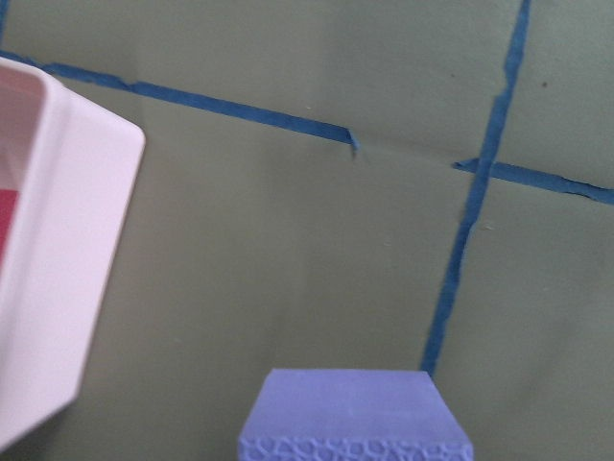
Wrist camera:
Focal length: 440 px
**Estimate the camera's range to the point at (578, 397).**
271 mm

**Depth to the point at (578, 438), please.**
272 mm

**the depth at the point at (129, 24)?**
336 mm

